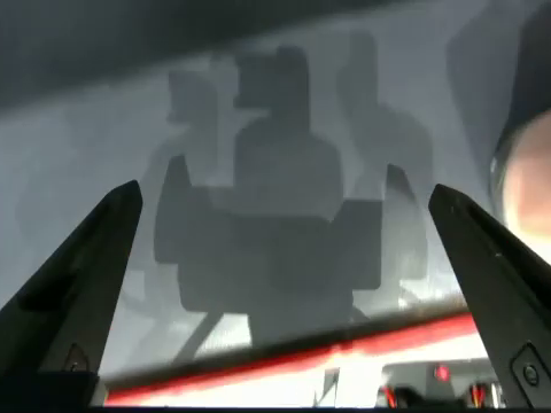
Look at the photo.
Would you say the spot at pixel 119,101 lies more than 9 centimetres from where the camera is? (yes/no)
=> yes
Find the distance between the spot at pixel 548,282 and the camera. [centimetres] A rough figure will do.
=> 9
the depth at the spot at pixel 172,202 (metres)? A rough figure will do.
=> 0.17
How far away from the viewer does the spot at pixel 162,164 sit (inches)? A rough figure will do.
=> 7
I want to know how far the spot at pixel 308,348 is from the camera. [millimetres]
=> 160
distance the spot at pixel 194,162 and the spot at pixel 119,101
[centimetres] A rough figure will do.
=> 5
